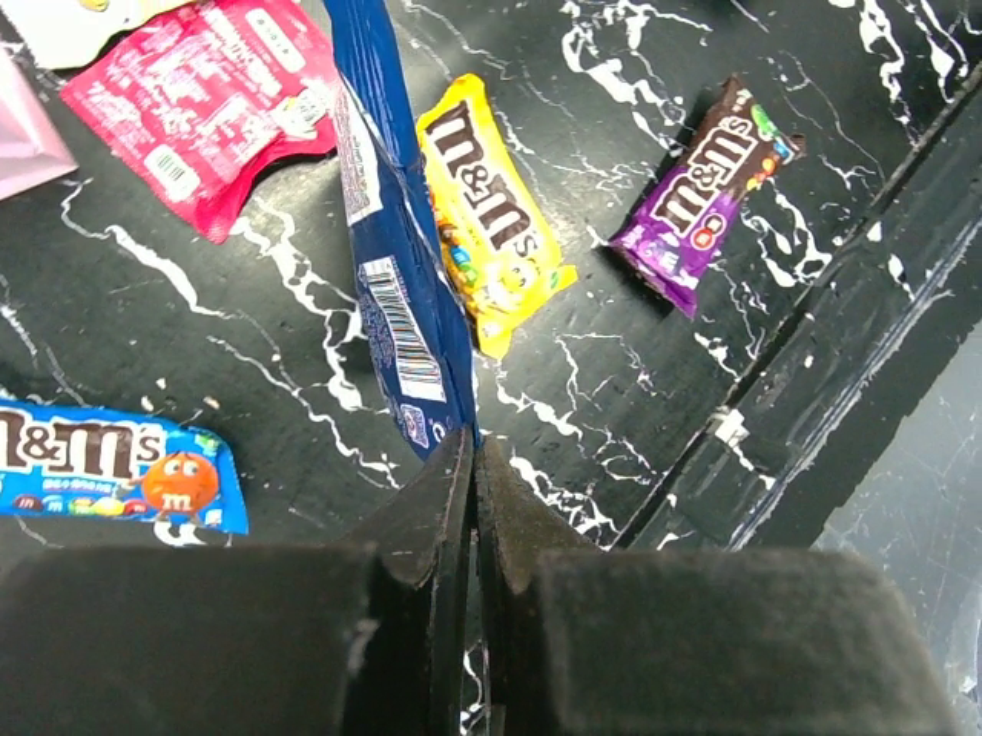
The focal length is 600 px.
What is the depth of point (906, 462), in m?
0.425
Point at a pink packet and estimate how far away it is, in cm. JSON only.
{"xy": [212, 92], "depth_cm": 26.3}
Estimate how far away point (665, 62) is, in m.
0.330
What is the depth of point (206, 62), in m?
0.261
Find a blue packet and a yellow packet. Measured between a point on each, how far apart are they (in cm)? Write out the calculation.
Blue packet: pixel (103, 463), depth ≈ 25.3 cm
Yellow packet: pixel (502, 256), depth ≈ 29.2 cm
Gap across the image ≈ 19.5 cm
Depth gap = 29.2 - 25.3 = 3.9 cm
Straight-line distance = sqrt(gap across the image^2 + depth gap^2) = sqrt(19.5^2 + 3.9^2) = 19.9 cm
